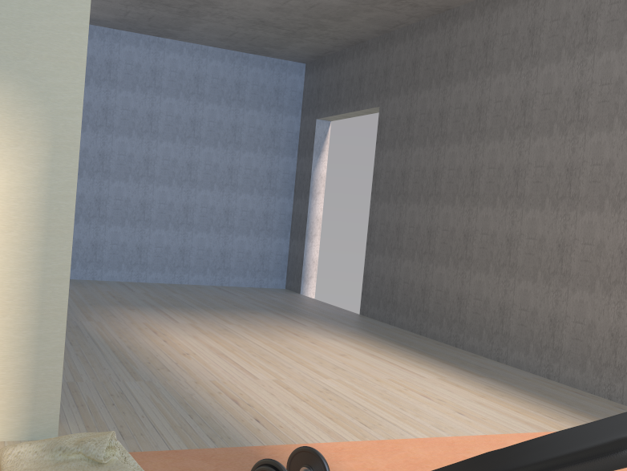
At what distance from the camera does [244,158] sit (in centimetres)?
845

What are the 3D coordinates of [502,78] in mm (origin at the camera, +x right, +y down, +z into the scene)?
(1412, -1176, 5420)

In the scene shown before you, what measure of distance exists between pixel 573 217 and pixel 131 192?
16.2ft

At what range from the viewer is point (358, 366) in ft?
15.0

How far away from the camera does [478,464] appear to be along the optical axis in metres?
1.30

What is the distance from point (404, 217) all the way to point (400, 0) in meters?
1.86

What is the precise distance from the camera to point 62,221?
8.61 ft

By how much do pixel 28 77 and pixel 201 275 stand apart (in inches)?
231

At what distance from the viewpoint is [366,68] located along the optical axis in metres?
7.32

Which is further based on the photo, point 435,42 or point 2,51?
point 435,42

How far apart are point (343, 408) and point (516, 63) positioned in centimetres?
305

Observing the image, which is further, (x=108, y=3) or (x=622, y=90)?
(x=108, y=3)

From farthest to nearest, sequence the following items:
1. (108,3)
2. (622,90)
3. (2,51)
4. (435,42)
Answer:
(108,3) > (435,42) > (622,90) > (2,51)

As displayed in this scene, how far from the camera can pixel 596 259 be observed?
14.7 feet

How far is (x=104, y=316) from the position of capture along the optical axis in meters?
5.51

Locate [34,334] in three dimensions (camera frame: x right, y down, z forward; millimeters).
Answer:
(-1044, 371, 2606)

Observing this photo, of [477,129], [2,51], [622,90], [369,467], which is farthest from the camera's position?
[477,129]

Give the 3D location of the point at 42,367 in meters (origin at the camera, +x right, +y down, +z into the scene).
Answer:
(-1.02, 0.50, 2.63)

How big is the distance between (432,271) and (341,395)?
2.48 metres

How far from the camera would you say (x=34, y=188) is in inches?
101

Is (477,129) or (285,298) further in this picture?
(285,298)

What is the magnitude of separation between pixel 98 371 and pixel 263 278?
16.2 feet

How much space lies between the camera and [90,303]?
6089mm
